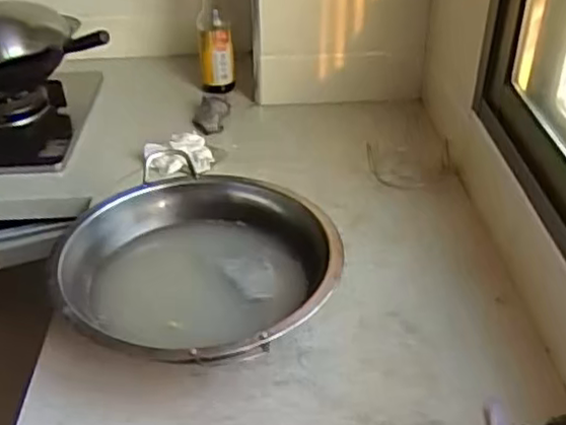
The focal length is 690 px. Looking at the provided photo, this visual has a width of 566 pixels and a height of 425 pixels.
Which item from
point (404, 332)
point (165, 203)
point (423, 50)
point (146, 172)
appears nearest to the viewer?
point (404, 332)

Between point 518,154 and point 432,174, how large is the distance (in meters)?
0.210

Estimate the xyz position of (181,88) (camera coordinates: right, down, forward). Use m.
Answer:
(-0.206, -0.249, 1.380)

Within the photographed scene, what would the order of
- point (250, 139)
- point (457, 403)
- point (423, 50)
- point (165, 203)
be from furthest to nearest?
point (423, 50) → point (250, 139) → point (165, 203) → point (457, 403)

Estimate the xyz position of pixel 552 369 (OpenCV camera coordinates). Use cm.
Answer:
(29.3, 17.2, 76.3)

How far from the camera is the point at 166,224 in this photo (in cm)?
94.7

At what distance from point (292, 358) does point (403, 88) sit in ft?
2.490

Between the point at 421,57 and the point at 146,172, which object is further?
the point at 421,57

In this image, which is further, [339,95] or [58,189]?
[339,95]

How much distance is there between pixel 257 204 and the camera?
916 millimetres

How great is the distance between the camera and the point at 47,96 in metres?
1.277

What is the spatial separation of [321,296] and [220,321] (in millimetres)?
133

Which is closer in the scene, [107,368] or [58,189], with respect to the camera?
[107,368]

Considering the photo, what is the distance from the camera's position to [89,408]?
731 mm

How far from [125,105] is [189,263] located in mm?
635

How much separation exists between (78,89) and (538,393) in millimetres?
1103

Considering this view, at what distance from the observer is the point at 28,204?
1089mm

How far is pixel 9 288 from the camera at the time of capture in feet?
3.752

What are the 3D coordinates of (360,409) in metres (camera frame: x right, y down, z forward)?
(0.081, 0.208, 0.727)

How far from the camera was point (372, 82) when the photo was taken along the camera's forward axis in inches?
53.22

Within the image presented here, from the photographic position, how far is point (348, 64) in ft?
4.276

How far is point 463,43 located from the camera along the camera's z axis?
120.9cm

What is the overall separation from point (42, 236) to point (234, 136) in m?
0.385
